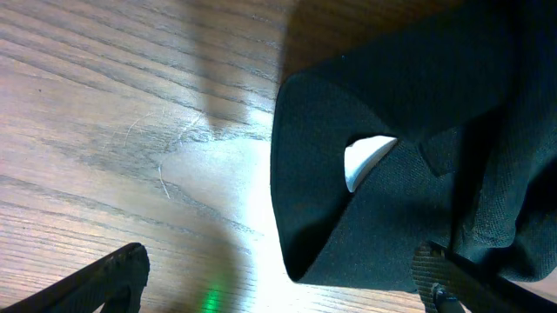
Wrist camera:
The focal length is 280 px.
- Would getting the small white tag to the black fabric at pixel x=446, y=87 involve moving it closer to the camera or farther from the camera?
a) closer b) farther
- a) closer
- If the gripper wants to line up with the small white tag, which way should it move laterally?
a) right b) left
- a) right
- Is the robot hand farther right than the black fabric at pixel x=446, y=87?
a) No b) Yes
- a) No
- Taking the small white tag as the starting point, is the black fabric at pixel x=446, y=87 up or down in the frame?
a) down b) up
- b) up
